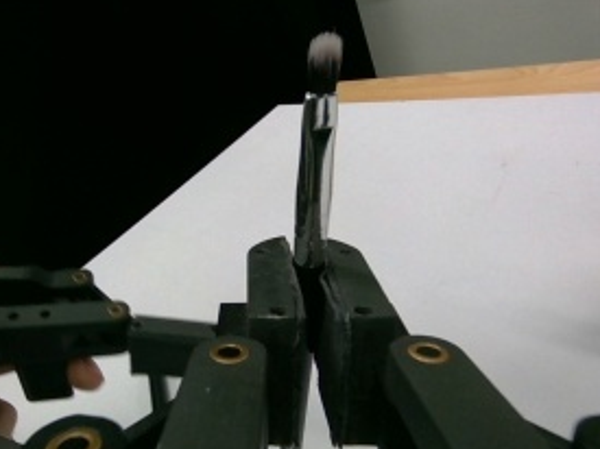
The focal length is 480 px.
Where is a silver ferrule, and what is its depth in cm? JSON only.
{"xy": [321, 103], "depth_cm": 8.5}
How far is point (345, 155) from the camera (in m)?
0.461
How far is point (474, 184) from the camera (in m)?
0.344
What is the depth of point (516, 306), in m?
0.252
